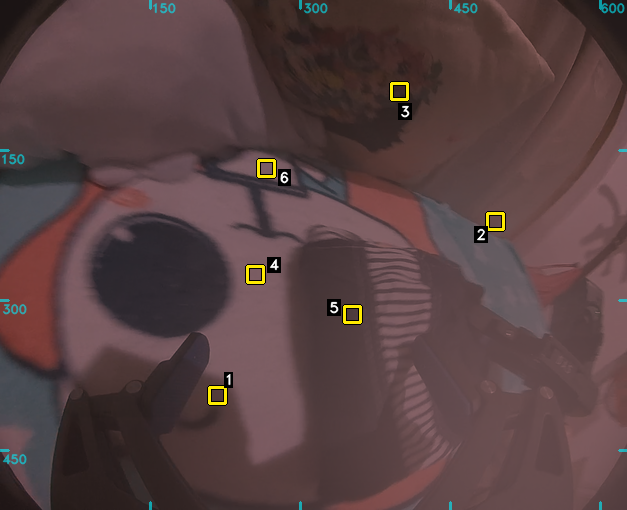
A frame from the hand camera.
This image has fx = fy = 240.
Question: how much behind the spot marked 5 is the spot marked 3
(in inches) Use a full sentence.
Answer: Measured from the camera, the spot marked 3 sits behind the spot marked 5 by 2.0 in.

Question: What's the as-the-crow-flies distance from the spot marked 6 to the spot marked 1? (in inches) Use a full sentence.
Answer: The distance from the spot marked 6 to the spot marked 1 is 8.0 in.

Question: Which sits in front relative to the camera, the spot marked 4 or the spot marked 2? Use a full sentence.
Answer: Between the spot marked 2 and the spot marked 4, the nearer to the camera turns out to be the spot marked 4.

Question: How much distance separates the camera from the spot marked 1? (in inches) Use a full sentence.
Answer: The range from the camera to the spot marked 1 is 4.2 in.

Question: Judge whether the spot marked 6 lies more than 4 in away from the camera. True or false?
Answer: true

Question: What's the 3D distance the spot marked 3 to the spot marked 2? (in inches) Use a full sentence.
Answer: The distance separating the spot marked 3 and the spot marked 2 is roughly 21.1 in.

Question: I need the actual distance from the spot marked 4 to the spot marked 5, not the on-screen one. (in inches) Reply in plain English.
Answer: Straight-line distance, the spot marked 4 to the spot marked 5: 2.9 in.

